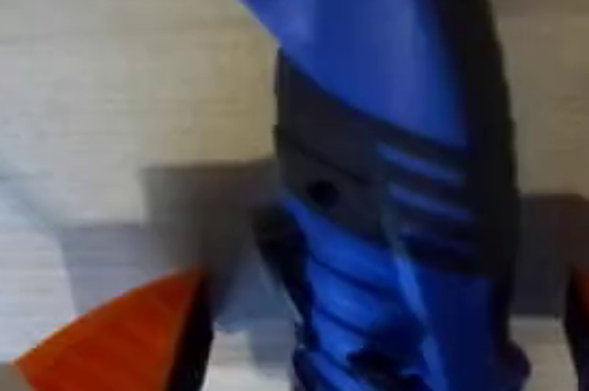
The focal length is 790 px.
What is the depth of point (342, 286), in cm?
16.0
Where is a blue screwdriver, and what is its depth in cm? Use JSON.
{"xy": [364, 80], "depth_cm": 13.6}
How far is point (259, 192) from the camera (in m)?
0.19
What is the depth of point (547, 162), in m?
0.19
